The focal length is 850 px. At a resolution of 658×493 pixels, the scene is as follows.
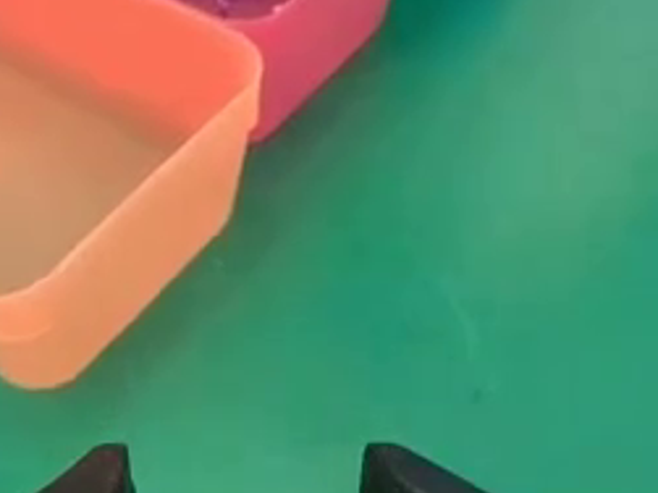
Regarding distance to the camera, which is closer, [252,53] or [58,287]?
[58,287]

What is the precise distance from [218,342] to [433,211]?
102mm

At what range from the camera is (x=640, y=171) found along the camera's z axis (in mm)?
369

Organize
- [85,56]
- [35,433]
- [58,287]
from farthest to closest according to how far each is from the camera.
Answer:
1. [85,56]
2. [35,433]
3. [58,287]

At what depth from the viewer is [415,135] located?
14.64 inches

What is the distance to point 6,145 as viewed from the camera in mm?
347

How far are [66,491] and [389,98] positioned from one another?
316 millimetres

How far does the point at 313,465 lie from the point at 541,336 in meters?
0.096

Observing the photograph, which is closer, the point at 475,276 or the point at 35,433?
the point at 35,433

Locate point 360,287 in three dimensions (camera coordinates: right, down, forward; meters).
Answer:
(0.010, 0.016, 0.321)

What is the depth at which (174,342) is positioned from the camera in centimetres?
29.8

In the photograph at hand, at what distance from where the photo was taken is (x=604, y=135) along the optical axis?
380 millimetres

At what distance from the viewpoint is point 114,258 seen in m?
0.254

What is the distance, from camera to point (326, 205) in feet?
1.126

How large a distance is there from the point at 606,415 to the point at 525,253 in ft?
0.227

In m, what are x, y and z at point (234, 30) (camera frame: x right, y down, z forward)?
(-0.033, -0.073, 0.295)

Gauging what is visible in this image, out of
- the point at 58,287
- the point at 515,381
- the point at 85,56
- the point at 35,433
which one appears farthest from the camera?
the point at 85,56

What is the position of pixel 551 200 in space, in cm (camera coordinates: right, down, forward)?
(8.4, -1.6, 35.5)

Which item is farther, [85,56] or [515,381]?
[85,56]

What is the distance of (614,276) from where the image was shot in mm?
334

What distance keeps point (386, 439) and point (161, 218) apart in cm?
10.3

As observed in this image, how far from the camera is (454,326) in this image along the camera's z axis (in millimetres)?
314

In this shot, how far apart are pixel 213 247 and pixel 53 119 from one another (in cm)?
9.9
